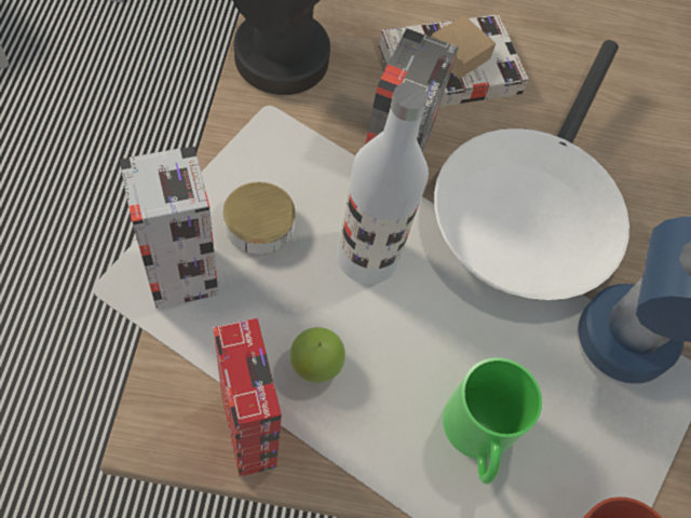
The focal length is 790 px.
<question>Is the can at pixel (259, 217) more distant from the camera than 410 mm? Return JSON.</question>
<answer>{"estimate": true}</answer>
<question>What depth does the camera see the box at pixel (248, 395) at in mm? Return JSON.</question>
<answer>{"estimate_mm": 664}</answer>
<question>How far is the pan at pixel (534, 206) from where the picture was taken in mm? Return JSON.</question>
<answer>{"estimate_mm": 1008}</answer>
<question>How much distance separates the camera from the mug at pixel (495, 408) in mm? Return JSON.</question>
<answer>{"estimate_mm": 878}</answer>
